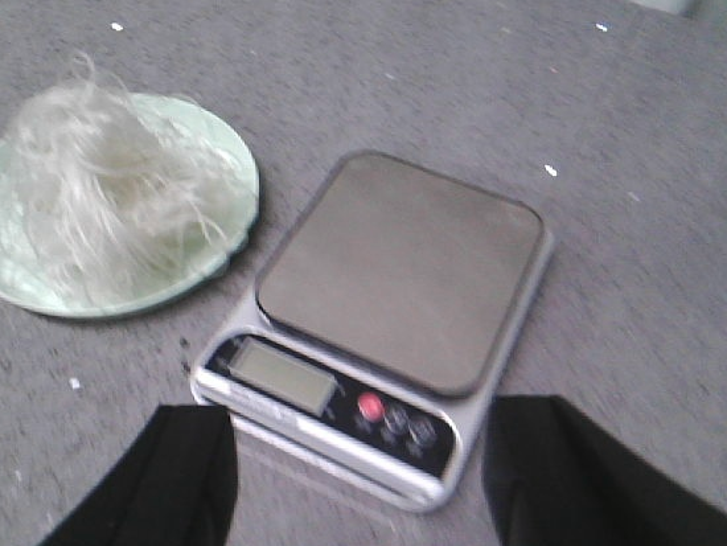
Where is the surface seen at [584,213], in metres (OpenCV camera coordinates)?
(0.151, -0.041, 0.451)

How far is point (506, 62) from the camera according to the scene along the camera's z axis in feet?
1.76

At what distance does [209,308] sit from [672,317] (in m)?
0.28

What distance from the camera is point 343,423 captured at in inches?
13.12

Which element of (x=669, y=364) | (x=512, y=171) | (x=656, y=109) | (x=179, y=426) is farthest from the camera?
(x=656, y=109)

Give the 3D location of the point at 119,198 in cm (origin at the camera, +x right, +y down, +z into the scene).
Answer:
(-13.5, -4.1, 35.7)

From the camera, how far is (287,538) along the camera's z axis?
1.054ft

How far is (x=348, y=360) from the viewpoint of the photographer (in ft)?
1.14

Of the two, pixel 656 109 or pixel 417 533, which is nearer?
pixel 417 533

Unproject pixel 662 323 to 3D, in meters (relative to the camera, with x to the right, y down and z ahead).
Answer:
(0.182, 0.031, 0.406)

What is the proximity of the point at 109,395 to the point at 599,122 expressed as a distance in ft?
1.30

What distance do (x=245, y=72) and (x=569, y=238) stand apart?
27.7 cm

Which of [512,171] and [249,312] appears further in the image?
[512,171]

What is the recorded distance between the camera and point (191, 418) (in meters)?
0.12

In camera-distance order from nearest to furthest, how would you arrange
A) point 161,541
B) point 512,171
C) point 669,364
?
point 161,541, point 669,364, point 512,171

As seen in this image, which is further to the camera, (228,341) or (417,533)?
(228,341)

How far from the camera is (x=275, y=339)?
0.36m

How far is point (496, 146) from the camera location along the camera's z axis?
0.48m

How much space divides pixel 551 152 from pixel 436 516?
0.28 m

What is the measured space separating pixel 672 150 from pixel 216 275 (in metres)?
0.34

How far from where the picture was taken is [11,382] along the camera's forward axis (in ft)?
1.17

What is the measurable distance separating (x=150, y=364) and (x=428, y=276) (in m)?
0.17

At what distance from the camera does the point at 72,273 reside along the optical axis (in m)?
0.36
